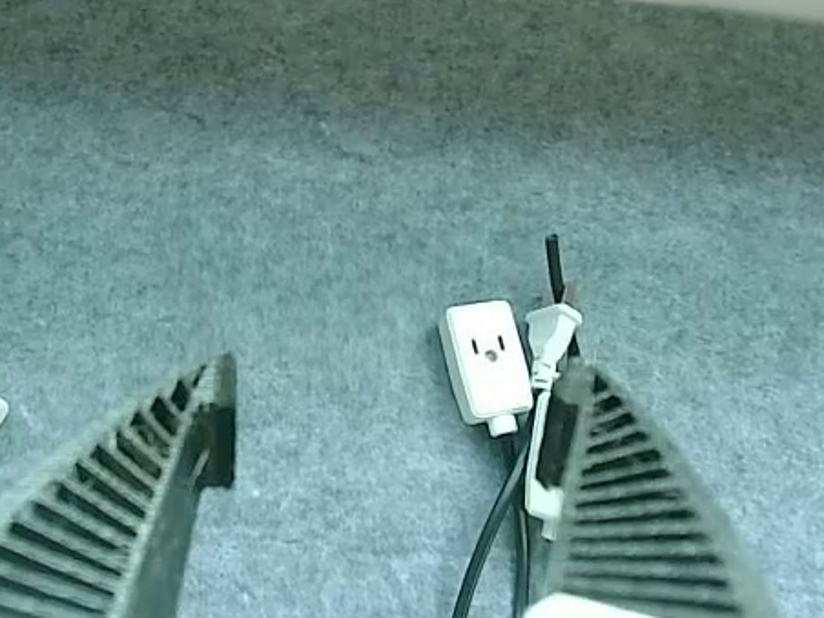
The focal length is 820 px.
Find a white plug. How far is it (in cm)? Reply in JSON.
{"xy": [480, 336], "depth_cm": 35.4}
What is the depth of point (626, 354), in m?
0.376
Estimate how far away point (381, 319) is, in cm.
37.4
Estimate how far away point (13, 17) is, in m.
0.428
